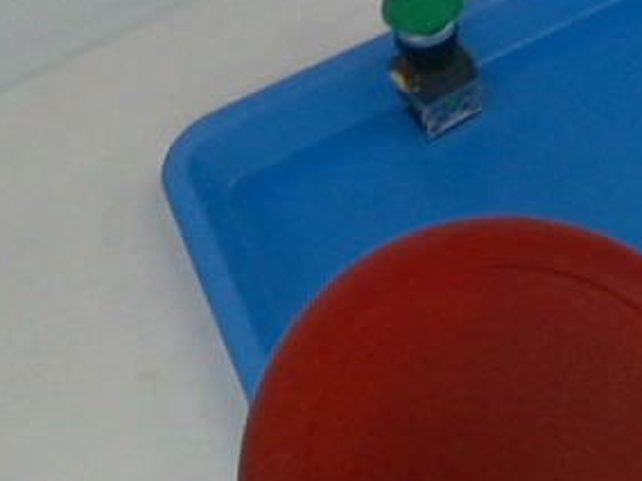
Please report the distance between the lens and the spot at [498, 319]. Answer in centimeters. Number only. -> 6.5
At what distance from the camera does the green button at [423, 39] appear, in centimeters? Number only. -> 41.5
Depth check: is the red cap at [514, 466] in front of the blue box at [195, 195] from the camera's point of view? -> Yep
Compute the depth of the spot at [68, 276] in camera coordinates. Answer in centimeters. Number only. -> 47.4
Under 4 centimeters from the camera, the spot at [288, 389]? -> Nope
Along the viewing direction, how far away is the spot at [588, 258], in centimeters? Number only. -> 6.5
